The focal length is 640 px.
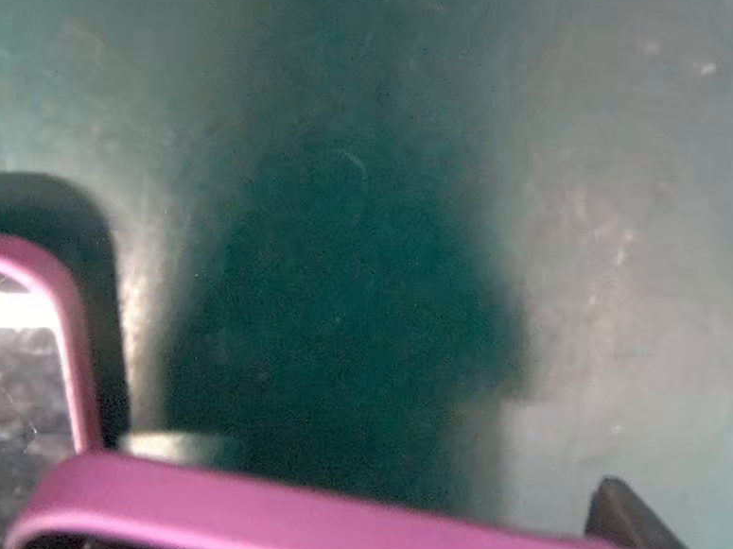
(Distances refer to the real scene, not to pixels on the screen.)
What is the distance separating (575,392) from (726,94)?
2.05 inches

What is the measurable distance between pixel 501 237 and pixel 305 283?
32 mm

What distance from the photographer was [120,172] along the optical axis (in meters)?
0.093

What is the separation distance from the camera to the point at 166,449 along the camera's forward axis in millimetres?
114

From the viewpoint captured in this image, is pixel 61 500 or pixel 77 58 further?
pixel 77 58

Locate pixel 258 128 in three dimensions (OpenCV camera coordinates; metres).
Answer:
(-0.016, -0.021, 0.092)

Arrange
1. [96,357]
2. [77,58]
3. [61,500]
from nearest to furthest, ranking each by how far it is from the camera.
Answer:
[61,500] → [77,58] → [96,357]

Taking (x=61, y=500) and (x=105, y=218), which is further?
(x=105, y=218)

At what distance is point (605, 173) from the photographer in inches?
3.93

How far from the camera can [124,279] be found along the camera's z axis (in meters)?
0.100

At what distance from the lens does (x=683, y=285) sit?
0.109m

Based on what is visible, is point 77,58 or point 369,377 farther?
point 369,377

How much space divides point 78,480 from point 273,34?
57 millimetres

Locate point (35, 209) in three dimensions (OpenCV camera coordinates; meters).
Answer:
(-0.050, -0.010, 0.095)

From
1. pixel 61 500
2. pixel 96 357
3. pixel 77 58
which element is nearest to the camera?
pixel 61 500

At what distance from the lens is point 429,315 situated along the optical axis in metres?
0.107

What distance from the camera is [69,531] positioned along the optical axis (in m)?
0.064

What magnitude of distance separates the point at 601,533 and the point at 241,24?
0.080 metres

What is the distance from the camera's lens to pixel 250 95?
9.0 centimetres

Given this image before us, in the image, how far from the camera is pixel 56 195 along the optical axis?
94 millimetres

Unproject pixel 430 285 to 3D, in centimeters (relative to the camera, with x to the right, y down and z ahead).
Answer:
(1.0, 0.1, 10.5)

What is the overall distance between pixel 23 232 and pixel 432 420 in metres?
0.073
